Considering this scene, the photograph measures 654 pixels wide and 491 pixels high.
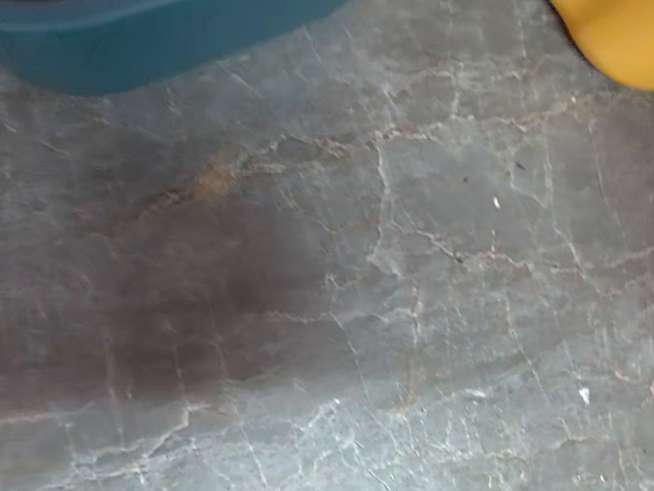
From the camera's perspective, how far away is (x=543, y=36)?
0.663 ft

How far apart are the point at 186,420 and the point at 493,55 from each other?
0.564 feet

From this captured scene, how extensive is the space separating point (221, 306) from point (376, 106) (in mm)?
89

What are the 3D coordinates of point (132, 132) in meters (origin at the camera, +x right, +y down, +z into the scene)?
(-0.065, -0.035, 0.158)

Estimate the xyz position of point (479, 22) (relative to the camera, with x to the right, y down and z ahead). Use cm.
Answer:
(5.8, -8.0, 19.5)

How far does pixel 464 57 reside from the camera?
0.192 metres

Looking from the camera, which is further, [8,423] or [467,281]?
[467,281]

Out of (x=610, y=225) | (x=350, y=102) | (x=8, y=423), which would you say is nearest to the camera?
(x=8, y=423)

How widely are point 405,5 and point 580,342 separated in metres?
0.141

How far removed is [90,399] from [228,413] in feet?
0.146

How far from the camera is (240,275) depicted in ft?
0.532

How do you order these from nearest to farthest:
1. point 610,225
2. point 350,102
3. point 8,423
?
point 8,423
point 350,102
point 610,225

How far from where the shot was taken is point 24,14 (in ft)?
0.300

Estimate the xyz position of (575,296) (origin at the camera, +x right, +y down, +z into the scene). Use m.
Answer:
(0.099, 0.020, 0.195)

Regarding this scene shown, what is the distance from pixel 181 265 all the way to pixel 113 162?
0.126 ft

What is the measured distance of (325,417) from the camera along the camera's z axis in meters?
0.165

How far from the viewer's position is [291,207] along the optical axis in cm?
16.9

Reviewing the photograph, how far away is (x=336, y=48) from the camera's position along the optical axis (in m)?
0.179

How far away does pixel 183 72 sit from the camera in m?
0.163

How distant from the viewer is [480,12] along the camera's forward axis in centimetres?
19.6

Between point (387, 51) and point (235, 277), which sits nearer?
point (235, 277)

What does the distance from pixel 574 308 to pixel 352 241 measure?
0.096 meters

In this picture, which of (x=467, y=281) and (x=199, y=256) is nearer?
(x=199, y=256)
